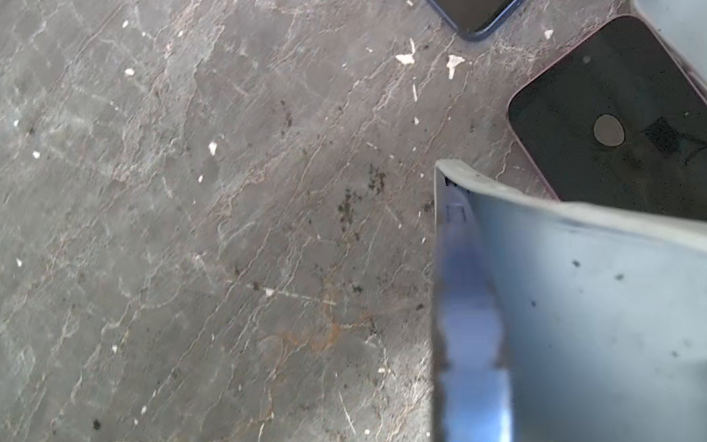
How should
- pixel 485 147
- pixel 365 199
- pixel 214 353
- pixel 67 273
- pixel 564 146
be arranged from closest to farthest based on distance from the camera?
pixel 564 146, pixel 485 147, pixel 365 199, pixel 214 353, pixel 67 273

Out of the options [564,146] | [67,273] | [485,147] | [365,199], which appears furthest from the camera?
[67,273]

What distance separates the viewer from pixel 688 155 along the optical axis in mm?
158

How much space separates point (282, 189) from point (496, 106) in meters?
0.11

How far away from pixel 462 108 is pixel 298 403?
6.06 inches

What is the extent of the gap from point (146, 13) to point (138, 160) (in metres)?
0.08

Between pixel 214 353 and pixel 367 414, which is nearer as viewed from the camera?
pixel 367 414

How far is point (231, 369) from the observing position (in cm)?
24.5

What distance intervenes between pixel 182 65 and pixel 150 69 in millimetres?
20

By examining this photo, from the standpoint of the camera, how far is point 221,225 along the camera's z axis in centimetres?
25.5

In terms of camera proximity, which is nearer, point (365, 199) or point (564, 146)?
point (564, 146)

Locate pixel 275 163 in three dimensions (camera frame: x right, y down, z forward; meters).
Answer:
(-0.036, -0.028, 0.246)

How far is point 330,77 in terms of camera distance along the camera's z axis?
0.24 metres

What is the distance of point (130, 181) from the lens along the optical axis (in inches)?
11.09

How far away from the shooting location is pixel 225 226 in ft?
0.83

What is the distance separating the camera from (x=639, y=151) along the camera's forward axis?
0.545 feet

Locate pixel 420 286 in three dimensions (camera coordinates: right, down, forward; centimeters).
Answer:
(3.3, 2.8, 20.9)

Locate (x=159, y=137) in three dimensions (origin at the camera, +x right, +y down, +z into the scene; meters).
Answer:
(-0.099, -0.042, 0.276)

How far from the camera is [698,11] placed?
165 mm

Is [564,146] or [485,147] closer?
[564,146]

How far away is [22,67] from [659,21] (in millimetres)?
353

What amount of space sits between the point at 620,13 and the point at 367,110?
12.6cm

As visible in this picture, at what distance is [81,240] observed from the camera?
0.955ft
